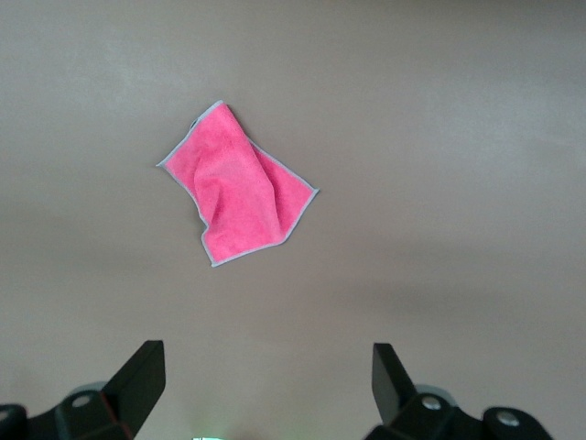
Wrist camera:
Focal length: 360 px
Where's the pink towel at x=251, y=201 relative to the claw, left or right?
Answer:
left
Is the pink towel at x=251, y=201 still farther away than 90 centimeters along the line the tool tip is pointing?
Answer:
no
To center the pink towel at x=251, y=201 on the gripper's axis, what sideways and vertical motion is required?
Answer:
left: 5.6 centimeters and up: 4.4 centimeters
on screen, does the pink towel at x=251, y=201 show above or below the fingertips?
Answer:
above
